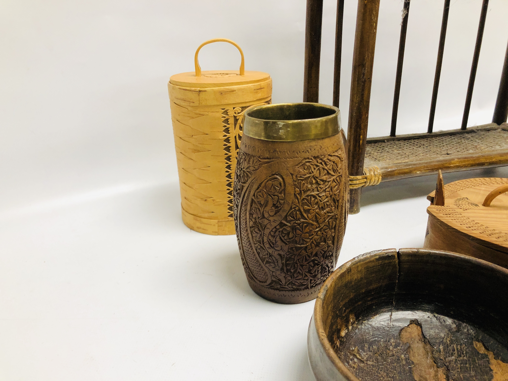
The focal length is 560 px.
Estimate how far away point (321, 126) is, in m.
0.478
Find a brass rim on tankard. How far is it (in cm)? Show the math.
Position in the image: (292, 122)
Opposite edges: (243, 123), (340, 120)
Size in pixels = sqrt((340 - 243)^2 + (123 - 120)^2) = 97 px
Physical size ≈ 8.4 cm
Distance from the camera = focal length * physical size / size in pixels = 560 * 8.4 / 97 = 48.5 cm
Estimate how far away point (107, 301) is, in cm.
55.9
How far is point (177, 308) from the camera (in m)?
0.546
